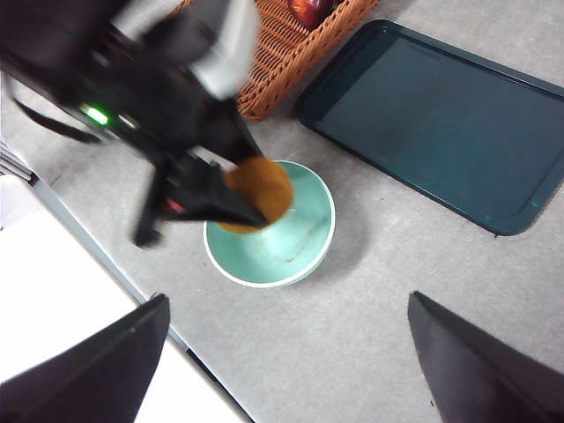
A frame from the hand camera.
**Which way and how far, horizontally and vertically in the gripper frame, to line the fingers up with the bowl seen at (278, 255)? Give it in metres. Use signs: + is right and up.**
(-0.010, -0.110)

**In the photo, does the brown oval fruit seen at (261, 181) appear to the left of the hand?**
yes

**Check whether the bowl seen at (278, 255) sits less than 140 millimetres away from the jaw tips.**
no

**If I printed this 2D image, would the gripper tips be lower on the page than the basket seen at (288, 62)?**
yes

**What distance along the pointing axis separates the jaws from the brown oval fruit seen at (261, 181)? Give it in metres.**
0.167

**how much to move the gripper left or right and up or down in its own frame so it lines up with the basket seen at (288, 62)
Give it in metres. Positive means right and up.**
(-0.001, 0.066)

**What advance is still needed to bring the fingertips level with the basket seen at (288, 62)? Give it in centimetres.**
33.0

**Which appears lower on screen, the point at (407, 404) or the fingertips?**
the point at (407, 404)

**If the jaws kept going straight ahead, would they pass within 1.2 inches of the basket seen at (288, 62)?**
no

